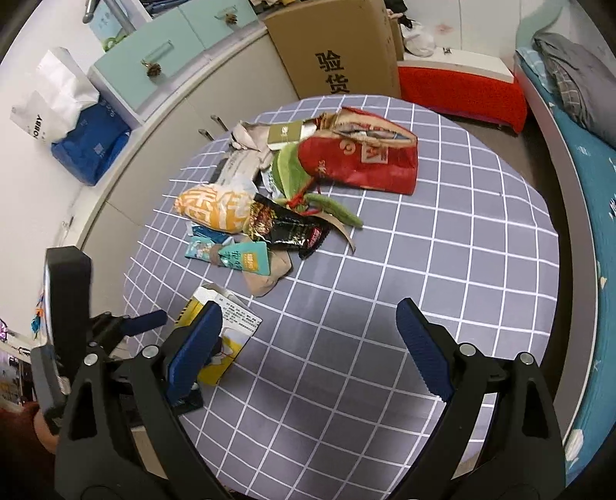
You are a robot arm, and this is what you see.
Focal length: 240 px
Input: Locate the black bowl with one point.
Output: No black bowl in view, so I can't say.
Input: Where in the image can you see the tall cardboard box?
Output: (335, 50)
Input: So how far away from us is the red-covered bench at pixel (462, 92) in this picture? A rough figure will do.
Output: 895 mm
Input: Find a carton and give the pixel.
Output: (231, 319)
